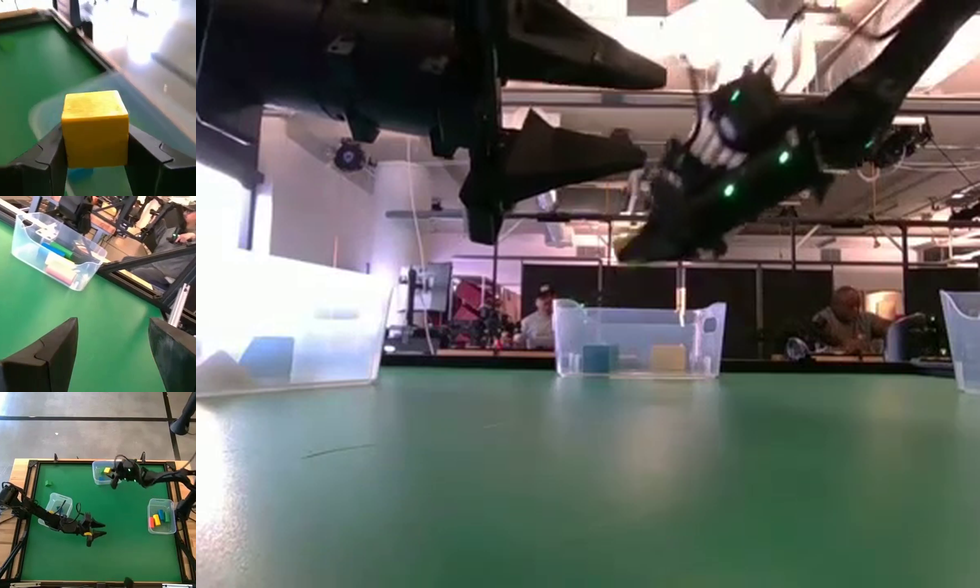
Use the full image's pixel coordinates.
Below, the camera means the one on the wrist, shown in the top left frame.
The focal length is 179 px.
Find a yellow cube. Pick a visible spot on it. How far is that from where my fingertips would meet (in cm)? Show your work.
Where the fingertips would meet: at (96, 129), depth ≈ 10.9 cm
Yellow cube: at (96, 128), depth ≈ 8.2 cm
Forward = object depth - fingertip depth = 8.2 - 10.9 = -2.7 cm
Right of the fingertips ≈ -0.3 cm
Down from the fingertips ≈ -0.5 cm
Distance = √(forward² + right² + down²) = √((-2.7)² + (-0.3)² + (-0.5)²) = 2.8 cm
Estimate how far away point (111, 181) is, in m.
0.212
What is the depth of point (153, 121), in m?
0.261
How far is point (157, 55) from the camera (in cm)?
182.9
